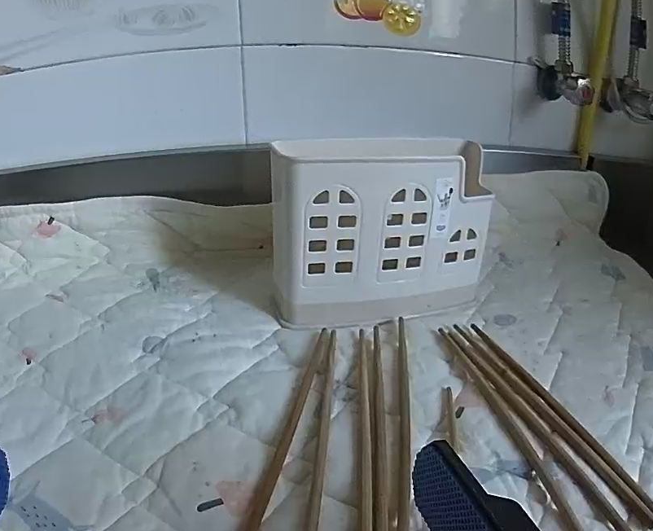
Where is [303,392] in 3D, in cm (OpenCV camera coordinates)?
(-1.4, 8.6, 33.3)

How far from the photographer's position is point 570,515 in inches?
9.63

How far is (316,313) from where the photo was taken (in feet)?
1.350

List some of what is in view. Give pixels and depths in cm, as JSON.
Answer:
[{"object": "quilted white mat", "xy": [108, 395], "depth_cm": 31.7}, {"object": "white utensil holder", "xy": [376, 232], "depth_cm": 39.4}]

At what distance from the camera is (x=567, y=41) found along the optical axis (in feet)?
1.718

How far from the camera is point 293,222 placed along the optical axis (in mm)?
377

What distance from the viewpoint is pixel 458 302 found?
458 mm

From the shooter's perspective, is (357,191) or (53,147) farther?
(53,147)

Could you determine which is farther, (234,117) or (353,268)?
(234,117)

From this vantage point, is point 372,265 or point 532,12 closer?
point 372,265

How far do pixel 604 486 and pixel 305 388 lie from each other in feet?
0.720

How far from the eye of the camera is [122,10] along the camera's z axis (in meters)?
0.430

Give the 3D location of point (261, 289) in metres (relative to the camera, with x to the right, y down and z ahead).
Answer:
(-0.060, 0.022, 0.466)

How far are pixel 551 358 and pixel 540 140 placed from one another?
0.340 meters

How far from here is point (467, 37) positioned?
0.533 m

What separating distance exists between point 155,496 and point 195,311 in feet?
0.664

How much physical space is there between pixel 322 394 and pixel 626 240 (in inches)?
23.49

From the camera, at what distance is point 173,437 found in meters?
0.288
